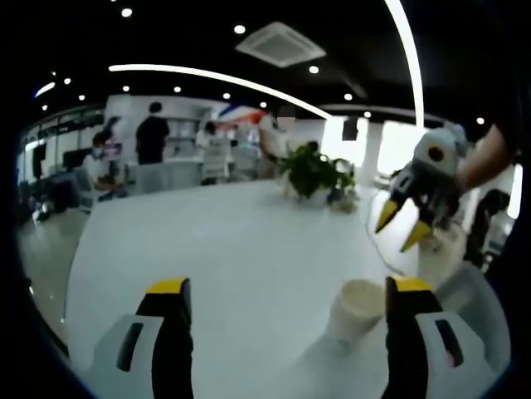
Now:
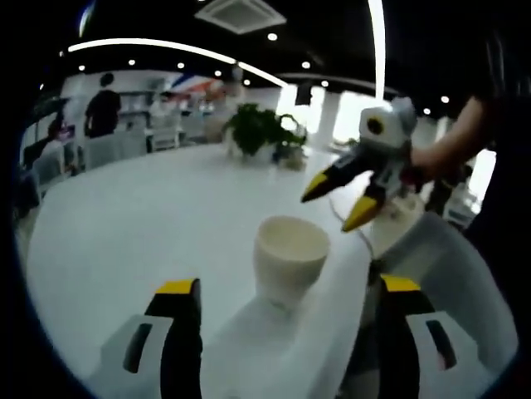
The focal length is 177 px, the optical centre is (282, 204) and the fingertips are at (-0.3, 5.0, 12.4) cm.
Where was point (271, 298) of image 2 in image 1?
[329, 337]
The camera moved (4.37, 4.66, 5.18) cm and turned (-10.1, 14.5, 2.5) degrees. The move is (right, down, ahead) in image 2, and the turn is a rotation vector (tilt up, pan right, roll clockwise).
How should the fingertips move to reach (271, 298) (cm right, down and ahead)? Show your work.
In image 1: (329, 337)
Lens distortion: too large to triangulate
Depth by eye ≈ 17.2 cm
Right of the camera ≈ -1.2 cm
Down from the camera ≈ 10.2 cm
From the fingertips = (right, down, depth) − fingertips = (-1.2, 10.2, 17.2) − (-0.3, 5.0, 12.4) = (-0.9, 5.2, 4.8) cm
Between the fingers? no
